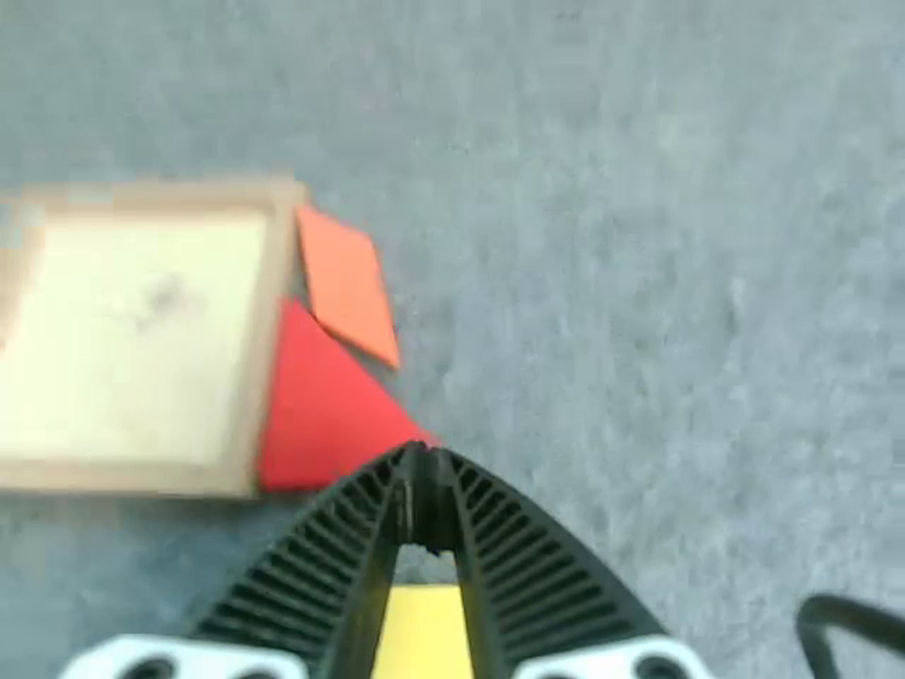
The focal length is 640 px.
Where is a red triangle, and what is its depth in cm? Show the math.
Pixel: (334, 420)
Edges: (258, 469), (361, 368)
Apparent size = √((361 - 258)² + (469 - 368)²) = 144 px
Physical size ≈ 4.7 cm
Distance from the camera = focal length × physical size / apparent size = 640 × 4.7 / 144 = 20.9 cm
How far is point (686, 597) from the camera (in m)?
0.182
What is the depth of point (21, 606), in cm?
21.1
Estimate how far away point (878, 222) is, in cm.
21.6
